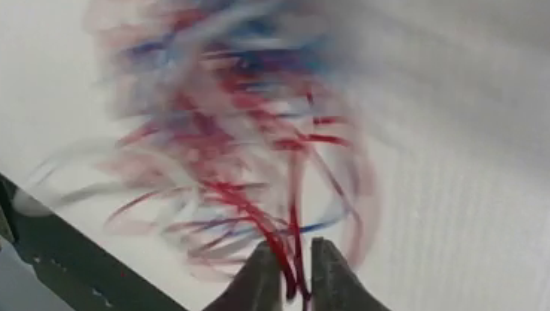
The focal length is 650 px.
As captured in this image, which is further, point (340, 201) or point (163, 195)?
point (163, 195)

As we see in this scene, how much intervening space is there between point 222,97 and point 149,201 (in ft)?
0.407

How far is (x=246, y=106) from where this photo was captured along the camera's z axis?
0.255m

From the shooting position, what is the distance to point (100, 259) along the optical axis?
469 mm

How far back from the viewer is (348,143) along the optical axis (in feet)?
0.763

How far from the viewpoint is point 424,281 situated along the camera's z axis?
0.796ft

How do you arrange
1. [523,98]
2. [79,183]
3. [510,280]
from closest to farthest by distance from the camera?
[523,98] → [510,280] → [79,183]

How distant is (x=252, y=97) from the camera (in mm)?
250

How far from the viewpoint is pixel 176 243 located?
36.8 centimetres

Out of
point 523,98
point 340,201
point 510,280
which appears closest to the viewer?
point 523,98

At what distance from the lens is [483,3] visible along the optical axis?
0.171m

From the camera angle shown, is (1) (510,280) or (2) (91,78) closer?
(1) (510,280)

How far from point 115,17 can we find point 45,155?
17.7 cm

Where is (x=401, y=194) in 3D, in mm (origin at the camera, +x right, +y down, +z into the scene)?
(45, 14, 227)

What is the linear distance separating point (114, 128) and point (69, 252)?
7.85 inches

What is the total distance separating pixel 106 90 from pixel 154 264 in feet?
0.413

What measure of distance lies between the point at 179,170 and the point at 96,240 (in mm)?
162

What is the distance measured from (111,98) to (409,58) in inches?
7.36

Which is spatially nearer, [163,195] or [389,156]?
[389,156]

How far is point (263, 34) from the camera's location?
0.753 feet

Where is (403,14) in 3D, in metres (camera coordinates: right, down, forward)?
(0.038, -0.042, 0.189)

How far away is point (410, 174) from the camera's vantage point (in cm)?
22.0

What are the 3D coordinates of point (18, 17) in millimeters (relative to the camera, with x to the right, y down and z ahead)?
(-141, -76, 358)
